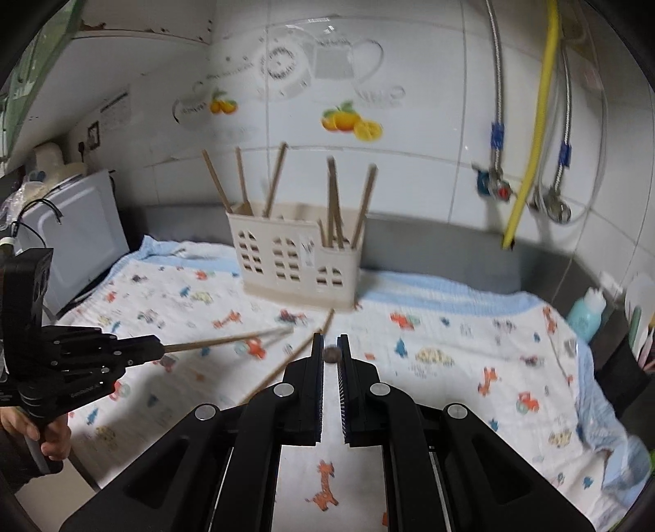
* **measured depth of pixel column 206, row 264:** 48 cm.
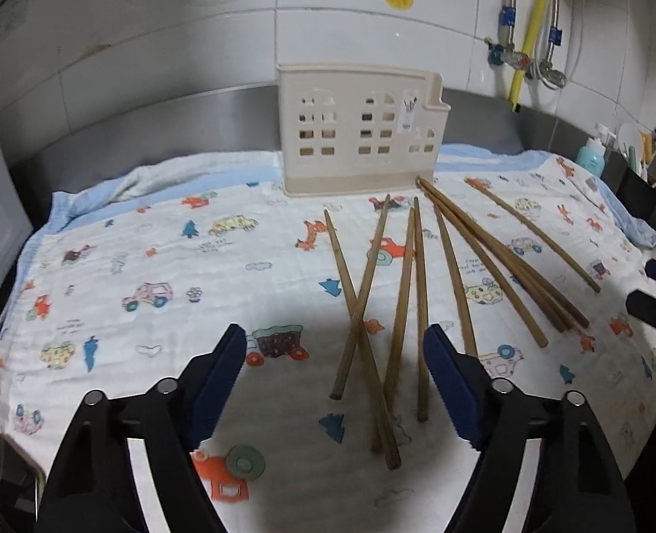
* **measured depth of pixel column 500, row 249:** 24 cm.
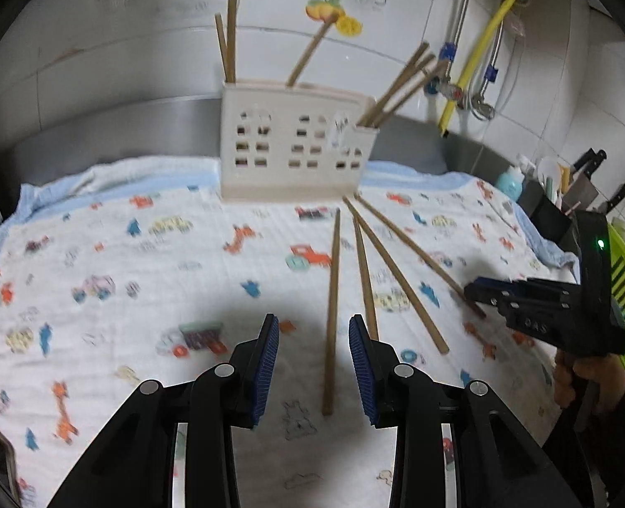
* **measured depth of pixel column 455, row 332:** 21 cm.
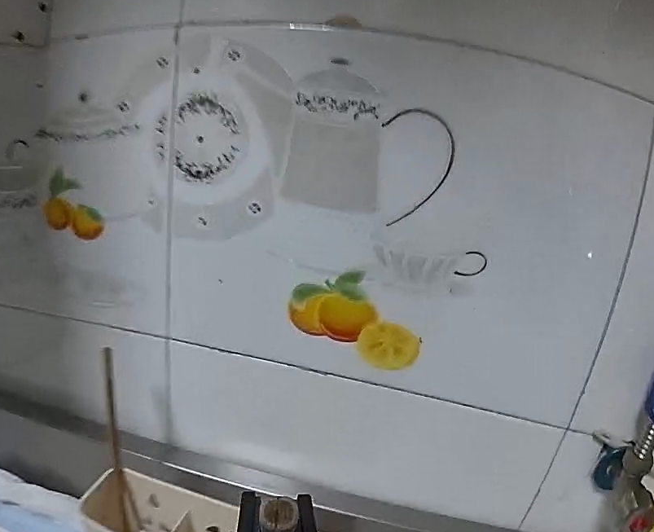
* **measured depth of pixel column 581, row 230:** 31 cm.
